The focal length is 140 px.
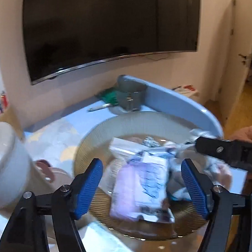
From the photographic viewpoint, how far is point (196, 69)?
118.6 cm

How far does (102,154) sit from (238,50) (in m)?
2.043

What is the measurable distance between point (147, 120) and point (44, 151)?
0.280 meters

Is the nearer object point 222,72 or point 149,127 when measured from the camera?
point 149,127

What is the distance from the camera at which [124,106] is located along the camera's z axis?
441 mm

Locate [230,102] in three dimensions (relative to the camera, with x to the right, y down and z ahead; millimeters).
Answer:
(1490, -346, 1577)

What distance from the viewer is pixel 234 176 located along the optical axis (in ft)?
0.811

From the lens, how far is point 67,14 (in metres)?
0.247

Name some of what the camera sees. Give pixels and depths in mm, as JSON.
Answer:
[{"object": "purple packet", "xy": [140, 190], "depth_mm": 185}]

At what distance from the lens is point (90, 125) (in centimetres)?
40.3

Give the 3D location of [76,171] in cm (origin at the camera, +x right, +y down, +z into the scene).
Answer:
(-8.1, 7.2, 20.8)

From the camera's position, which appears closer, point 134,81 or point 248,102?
point 134,81

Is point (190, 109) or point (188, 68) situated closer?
point (190, 109)

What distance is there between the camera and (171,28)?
51.8 cm

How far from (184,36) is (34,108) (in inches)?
31.43

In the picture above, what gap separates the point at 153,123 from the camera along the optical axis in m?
0.346

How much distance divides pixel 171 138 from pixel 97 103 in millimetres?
307

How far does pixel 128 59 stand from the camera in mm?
586
